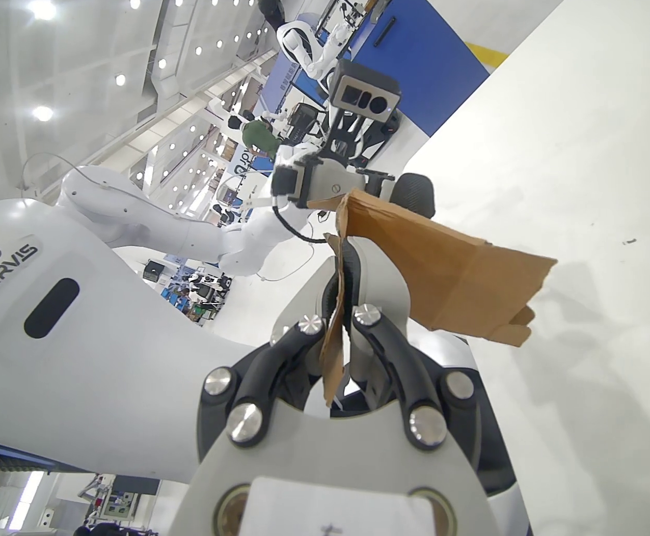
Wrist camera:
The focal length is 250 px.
Quick one: the spot at (x=105, y=302) nearer the lens than the spot at (x=585, y=428)? no
Give me the depth of the spot at (x=559, y=155). (in metres) No need to be exact. Leave out the unit. 0.32
How big is the depth gap between the spot at (x=431, y=58) and the spot at (x=526, y=136), in metres? No need to be exact. Leave out the unit. 0.74
